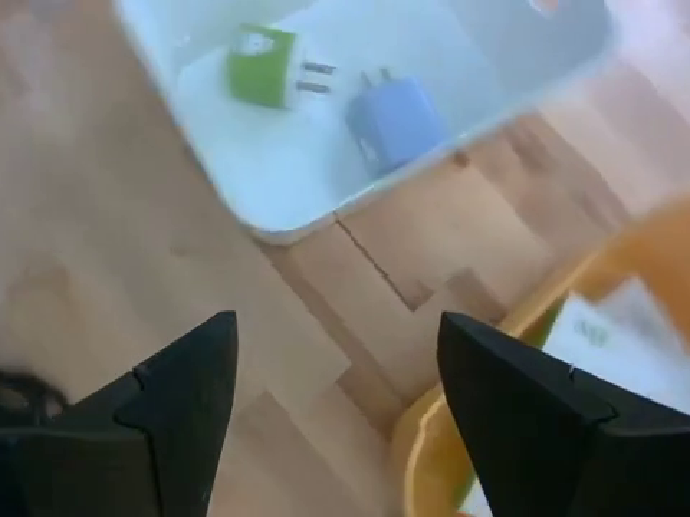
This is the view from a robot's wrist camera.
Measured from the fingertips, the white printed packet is 8.6 inches away.
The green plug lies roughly 7.2 inches from the fingertips.
